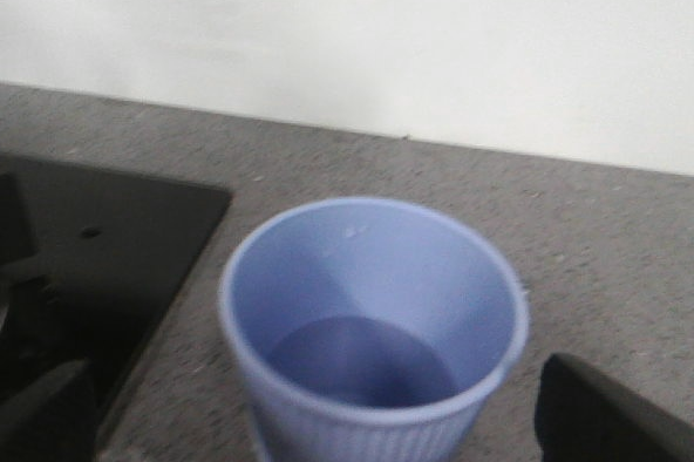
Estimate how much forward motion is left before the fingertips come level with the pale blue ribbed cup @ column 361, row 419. Roughly 1.2 cm.
